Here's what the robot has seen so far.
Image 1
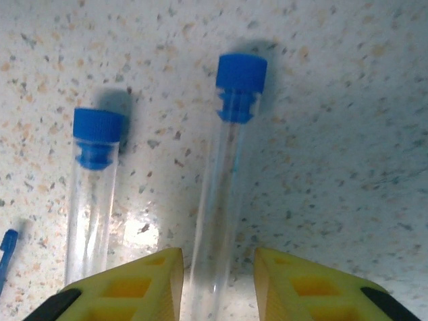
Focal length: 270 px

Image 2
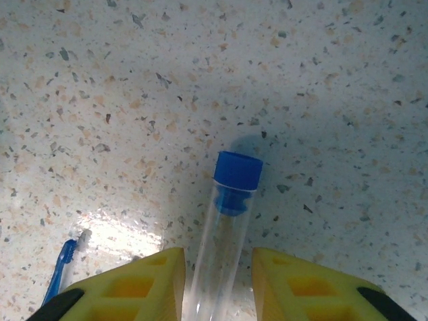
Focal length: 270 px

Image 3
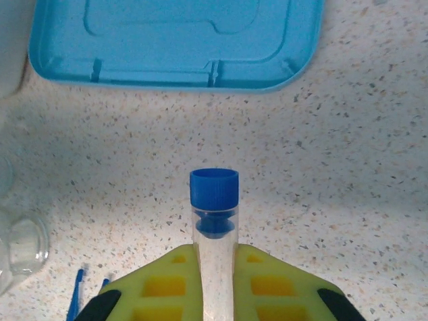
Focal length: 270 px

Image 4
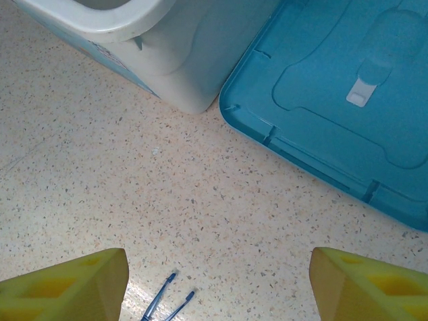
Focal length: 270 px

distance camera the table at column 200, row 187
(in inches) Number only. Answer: 10.9
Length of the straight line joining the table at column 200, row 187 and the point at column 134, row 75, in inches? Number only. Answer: 5.0
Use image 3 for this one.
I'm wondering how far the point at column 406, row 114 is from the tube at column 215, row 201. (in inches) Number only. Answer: 6.0
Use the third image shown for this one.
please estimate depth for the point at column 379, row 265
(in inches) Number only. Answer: 6.2
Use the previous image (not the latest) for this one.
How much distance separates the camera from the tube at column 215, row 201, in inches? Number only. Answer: 3.0
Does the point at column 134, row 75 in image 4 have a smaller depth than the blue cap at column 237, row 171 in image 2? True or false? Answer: False.
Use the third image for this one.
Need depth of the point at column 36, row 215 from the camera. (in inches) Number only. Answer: 9.3
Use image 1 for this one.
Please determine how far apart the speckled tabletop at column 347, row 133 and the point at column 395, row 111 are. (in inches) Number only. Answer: 0.7
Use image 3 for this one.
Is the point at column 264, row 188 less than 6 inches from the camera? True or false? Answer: False.
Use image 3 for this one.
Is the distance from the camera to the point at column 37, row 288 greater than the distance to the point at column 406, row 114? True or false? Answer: True.
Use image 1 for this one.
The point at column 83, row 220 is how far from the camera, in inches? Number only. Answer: 4.1
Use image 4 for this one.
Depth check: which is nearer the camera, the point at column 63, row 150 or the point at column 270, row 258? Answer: point at column 270, row 258
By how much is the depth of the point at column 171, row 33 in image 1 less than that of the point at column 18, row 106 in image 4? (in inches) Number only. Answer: 10.4
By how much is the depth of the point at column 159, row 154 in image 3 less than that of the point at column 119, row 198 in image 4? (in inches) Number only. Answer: 3.3
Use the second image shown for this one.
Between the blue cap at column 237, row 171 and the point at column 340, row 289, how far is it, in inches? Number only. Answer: 1.7
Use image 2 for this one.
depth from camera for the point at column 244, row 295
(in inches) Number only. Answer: 4.1
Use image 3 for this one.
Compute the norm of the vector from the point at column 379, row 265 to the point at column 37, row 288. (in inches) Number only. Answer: 10.5
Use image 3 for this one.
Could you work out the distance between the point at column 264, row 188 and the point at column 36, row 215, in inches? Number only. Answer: 8.0
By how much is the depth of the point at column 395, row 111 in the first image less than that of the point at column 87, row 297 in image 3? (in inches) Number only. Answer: 4.8
